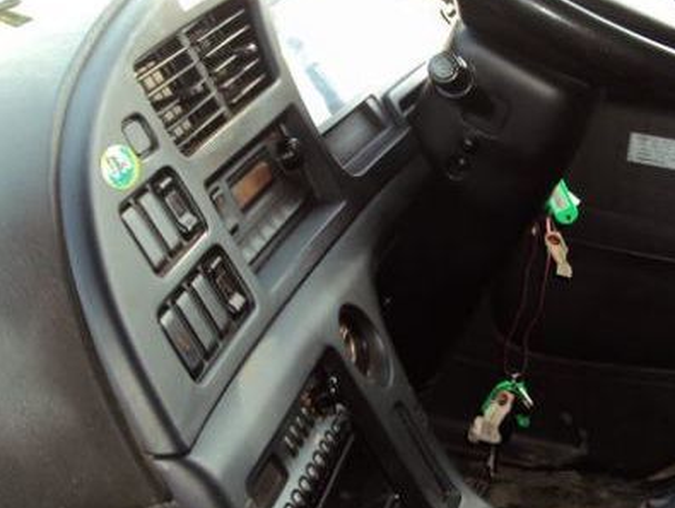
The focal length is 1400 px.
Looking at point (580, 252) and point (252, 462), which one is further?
point (580, 252)

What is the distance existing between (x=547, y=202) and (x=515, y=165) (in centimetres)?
19

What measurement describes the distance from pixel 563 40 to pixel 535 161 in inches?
11.6

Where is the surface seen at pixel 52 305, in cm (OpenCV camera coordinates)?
(-19, 3, 95)

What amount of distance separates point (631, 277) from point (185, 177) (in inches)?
43.7

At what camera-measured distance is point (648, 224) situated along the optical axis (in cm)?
209

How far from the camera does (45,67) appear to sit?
109cm

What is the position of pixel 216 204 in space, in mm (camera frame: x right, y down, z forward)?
(-104, -43, 1211)

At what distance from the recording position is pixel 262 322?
1.18 meters

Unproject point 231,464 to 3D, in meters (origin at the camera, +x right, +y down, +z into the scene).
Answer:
(-0.08, 0.16, 1.04)

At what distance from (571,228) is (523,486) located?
39 centimetres

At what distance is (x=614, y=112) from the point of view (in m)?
2.08

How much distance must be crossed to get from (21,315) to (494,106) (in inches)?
26.5

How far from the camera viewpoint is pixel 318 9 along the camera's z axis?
160cm

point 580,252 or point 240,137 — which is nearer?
point 240,137

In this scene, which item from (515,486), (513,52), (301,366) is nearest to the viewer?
(301,366)

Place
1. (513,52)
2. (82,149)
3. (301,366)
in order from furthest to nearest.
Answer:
(513,52) → (301,366) → (82,149)

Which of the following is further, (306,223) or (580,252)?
(580,252)

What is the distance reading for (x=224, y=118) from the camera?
49.0 inches

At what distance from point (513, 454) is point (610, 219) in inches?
15.0

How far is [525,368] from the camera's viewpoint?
209 centimetres

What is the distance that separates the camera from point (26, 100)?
105cm

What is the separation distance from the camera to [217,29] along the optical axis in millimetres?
1276
